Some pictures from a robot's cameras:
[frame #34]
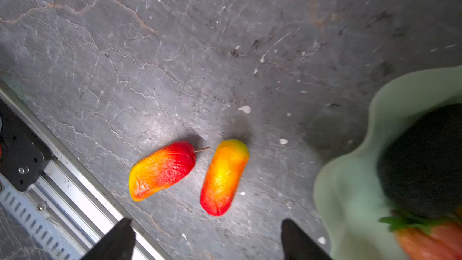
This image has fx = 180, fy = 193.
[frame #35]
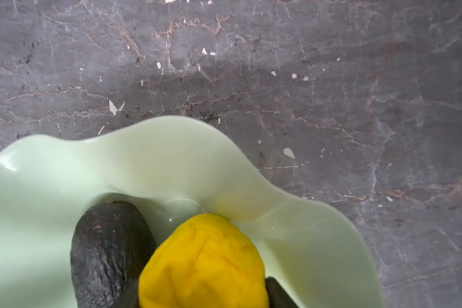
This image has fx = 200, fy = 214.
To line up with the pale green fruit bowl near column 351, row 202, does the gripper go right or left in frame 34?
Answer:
Right
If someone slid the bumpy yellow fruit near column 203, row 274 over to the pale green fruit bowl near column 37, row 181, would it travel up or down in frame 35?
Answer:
Up
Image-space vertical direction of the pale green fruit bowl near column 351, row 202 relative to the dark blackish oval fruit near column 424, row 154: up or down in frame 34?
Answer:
Down
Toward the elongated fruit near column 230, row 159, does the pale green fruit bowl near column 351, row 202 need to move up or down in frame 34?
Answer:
Up
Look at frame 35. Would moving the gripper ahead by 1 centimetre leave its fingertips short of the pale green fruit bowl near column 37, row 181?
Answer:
Yes
